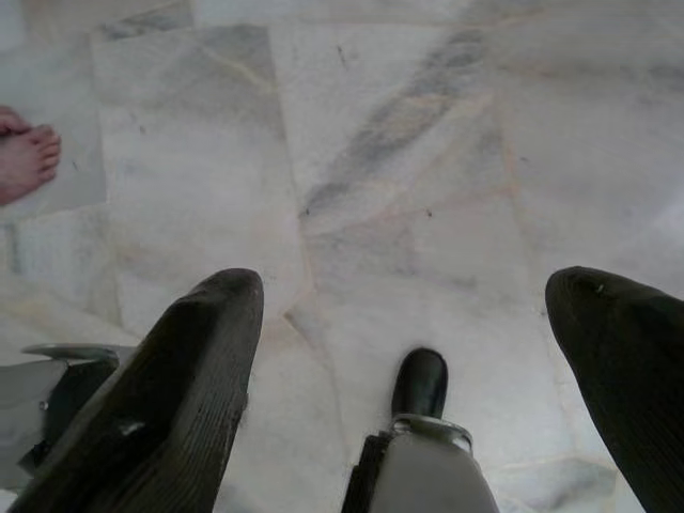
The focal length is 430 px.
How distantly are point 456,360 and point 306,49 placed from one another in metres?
0.54

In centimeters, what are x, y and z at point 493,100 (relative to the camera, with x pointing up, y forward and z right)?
(22.1, 63.2, 22.3)

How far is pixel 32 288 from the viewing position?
0.76 metres

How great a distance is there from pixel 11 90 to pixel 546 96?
3.151 feet

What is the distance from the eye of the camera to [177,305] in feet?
0.25

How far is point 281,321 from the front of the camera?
0.67m

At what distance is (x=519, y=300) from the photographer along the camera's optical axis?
2.004ft

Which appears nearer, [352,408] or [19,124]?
[352,408]

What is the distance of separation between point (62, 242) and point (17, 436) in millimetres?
581

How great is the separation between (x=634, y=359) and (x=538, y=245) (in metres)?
0.59

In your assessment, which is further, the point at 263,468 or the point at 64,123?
the point at 64,123

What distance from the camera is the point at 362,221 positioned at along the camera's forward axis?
654 mm

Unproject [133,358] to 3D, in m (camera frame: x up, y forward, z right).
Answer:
(-0.016, 0.064, -0.031)

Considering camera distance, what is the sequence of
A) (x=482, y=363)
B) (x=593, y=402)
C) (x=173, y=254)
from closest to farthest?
1. (x=593, y=402)
2. (x=482, y=363)
3. (x=173, y=254)

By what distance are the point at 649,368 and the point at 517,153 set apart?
2.018ft

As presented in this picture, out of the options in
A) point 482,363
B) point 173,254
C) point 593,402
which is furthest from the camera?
point 173,254

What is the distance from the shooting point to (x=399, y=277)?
63.9cm

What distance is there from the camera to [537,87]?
24.52 inches

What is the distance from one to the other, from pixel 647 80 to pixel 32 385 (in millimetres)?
788

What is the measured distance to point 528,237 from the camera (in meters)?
0.61

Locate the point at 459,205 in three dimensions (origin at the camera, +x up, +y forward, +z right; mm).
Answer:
(67, 632, 172)

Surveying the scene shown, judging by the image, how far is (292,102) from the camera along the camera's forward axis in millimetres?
688

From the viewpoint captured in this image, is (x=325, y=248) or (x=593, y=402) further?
(x=325, y=248)
